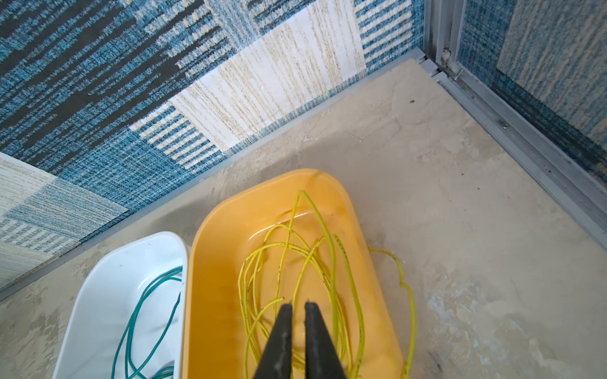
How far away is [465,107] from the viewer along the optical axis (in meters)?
0.26

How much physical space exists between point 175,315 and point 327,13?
384 millimetres

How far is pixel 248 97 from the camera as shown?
0.33 m

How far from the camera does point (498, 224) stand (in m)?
0.21

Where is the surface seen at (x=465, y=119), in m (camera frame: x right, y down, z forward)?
(0.171, -0.070, 0.254)

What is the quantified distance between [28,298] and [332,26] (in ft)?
2.19

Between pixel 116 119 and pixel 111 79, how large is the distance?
5.4cm

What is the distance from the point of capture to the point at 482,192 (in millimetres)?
221

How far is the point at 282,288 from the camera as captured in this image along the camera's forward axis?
0.25m

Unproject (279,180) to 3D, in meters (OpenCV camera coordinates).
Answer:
(-0.023, -0.009, 0.228)

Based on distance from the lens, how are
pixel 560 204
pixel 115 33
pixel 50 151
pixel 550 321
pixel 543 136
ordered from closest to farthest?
pixel 550 321, pixel 560 204, pixel 115 33, pixel 543 136, pixel 50 151

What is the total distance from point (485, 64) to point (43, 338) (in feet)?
2.39

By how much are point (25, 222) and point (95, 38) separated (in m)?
0.35

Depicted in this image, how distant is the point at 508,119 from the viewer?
0.28m

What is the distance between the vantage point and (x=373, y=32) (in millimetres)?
309

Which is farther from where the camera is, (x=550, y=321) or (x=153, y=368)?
(x=153, y=368)

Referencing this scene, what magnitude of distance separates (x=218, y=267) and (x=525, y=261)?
0.27 meters

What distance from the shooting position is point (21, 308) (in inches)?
16.60

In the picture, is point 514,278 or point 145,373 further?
point 145,373

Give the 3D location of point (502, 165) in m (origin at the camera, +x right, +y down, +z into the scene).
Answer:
(0.184, -0.021, 0.224)

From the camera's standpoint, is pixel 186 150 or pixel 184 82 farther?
pixel 186 150

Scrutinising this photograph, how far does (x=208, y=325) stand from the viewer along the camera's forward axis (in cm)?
21.6

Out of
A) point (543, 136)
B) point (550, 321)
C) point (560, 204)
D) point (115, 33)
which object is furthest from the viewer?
point (543, 136)
